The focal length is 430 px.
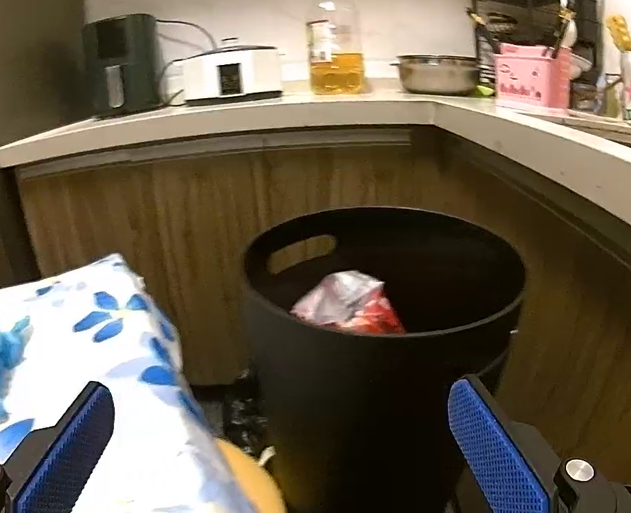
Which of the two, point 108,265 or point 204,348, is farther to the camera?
point 204,348

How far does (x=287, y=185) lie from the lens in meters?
0.847

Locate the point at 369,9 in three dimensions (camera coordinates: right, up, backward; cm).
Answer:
(18.6, 78.8, -117.5)

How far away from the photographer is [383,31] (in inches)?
47.45

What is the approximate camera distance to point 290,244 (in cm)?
39.6

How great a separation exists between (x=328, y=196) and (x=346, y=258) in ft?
1.464

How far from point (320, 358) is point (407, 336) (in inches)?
2.07

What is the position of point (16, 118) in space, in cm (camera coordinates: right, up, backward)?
(-74.0, 35.6, -81.8)

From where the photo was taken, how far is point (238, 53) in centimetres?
94.1

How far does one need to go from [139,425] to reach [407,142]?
729 mm

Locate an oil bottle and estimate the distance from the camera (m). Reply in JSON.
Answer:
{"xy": [335, 48], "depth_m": 1.029}

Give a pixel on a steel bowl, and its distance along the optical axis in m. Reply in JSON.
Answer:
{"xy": [437, 73], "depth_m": 1.046}

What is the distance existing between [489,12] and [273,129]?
94.3cm

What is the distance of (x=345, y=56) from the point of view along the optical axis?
104.0 centimetres

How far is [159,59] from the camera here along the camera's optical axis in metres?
1.192

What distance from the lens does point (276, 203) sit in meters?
0.860

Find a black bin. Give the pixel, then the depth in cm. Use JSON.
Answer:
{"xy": [380, 373], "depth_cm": 22.8}

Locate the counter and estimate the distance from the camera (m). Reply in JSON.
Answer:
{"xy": [356, 108], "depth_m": 0.770}

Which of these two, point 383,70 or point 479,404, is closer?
point 479,404

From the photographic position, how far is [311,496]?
1.067 ft

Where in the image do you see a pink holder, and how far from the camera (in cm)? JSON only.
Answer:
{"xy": [529, 85], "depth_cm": 68.2}

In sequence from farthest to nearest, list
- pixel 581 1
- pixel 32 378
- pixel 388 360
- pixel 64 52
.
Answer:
pixel 64 52
pixel 581 1
pixel 32 378
pixel 388 360

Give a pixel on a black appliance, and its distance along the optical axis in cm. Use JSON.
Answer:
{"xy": [117, 64], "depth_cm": 97.7}
